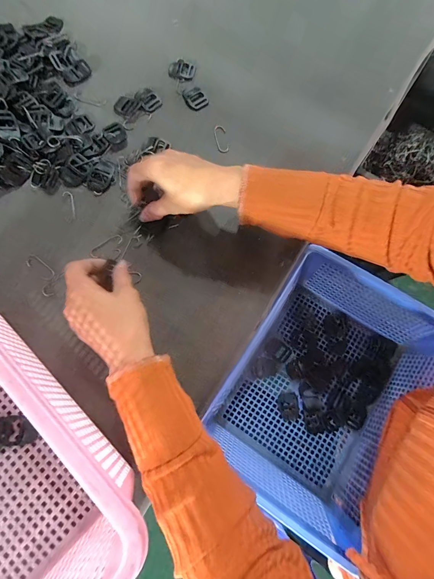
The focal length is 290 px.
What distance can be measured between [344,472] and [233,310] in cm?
28.1

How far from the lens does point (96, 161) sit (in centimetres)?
38.2

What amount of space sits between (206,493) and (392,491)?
143 mm

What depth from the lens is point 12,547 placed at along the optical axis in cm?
28.4

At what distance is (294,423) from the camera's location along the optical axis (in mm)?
425

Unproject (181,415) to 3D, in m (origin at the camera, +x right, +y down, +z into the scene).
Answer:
(-0.032, 0.112, 0.255)

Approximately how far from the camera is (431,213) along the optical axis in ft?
0.846

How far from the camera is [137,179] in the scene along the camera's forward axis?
325 mm

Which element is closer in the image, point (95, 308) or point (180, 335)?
point (95, 308)

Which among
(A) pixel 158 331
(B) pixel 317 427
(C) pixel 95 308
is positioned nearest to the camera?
(C) pixel 95 308

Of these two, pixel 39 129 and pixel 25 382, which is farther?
pixel 39 129

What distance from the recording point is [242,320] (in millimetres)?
349

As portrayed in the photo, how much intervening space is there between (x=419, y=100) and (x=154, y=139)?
62.6cm

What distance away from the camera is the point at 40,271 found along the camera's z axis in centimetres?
35.0

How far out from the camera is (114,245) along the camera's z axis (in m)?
0.359

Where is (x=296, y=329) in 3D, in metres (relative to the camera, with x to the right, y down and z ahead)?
(0.128, 0.064, 0.460)

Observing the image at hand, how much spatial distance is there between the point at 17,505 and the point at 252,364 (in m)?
0.318

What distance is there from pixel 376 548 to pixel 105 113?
55.3 cm

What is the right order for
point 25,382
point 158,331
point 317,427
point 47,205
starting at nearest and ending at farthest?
point 25,382, point 158,331, point 47,205, point 317,427

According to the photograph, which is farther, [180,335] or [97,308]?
[180,335]

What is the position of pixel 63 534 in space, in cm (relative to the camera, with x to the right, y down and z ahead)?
(-15.4, 24.6, 28.7)

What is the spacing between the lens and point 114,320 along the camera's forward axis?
0.851 ft

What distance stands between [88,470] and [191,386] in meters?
0.140
